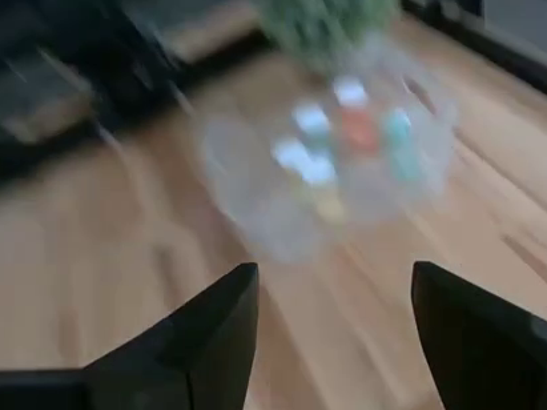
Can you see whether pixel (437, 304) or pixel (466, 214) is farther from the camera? pixel (466, 214)
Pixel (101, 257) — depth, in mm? approximately 446mm
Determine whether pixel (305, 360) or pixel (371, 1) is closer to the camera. pixel (305, 360)
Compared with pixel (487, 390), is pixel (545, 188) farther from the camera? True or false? true
